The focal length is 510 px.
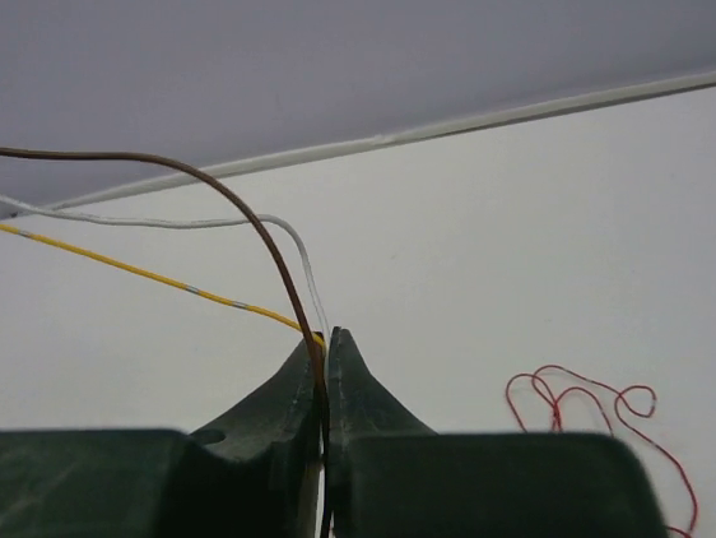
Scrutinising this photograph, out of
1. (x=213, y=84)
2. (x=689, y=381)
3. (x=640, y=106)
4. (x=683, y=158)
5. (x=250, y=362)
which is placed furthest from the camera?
(x=213, y=84)

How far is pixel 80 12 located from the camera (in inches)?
22.12

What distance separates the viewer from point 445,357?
353mm

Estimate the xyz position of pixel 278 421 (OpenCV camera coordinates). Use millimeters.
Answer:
(-13, 25, 82)

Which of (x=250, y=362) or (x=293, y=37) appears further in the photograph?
(x=293, y=37)

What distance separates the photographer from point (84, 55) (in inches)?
23.55

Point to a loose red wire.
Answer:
(589, 392)

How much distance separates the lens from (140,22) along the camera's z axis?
56.3 cm

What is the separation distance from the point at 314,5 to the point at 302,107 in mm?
119

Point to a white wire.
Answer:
(166, 223)

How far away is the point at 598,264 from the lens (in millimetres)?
378

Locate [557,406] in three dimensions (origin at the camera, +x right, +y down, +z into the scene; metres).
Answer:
(0.120, 0.083, 0.304)

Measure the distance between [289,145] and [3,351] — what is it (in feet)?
1.31

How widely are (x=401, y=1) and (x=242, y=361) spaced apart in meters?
0.39

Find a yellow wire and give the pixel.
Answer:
[115, 264]

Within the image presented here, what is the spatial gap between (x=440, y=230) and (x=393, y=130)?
220 mm

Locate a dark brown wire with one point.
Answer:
(270, 244)

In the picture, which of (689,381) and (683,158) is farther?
(683,158)

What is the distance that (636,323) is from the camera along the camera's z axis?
0.33 meters

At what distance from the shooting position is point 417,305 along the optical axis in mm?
396

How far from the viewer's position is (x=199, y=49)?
579mm
